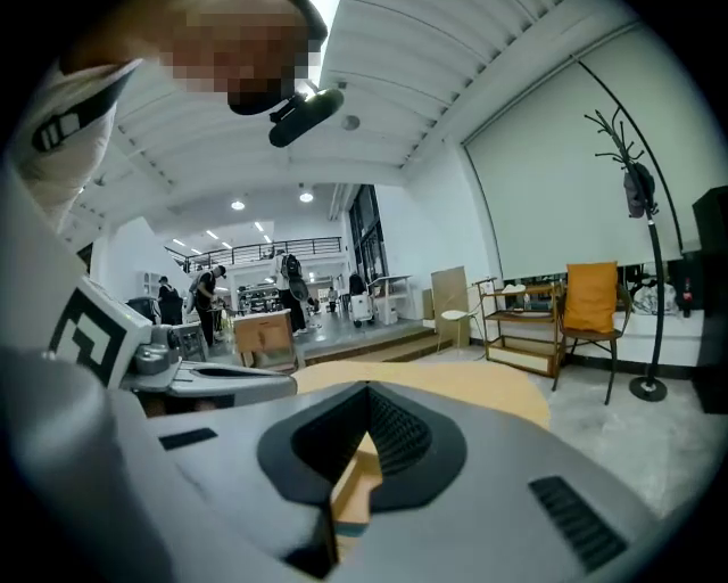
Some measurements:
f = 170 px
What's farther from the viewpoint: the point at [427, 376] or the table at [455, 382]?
the point at [427, 376]
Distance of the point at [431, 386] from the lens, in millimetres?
550 millimetres
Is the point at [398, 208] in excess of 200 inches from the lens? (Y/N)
N
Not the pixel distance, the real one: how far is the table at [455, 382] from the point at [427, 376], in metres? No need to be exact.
0.12 metres
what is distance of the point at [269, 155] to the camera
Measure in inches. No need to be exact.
70 inches
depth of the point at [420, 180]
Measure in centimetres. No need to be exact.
231 centimetres
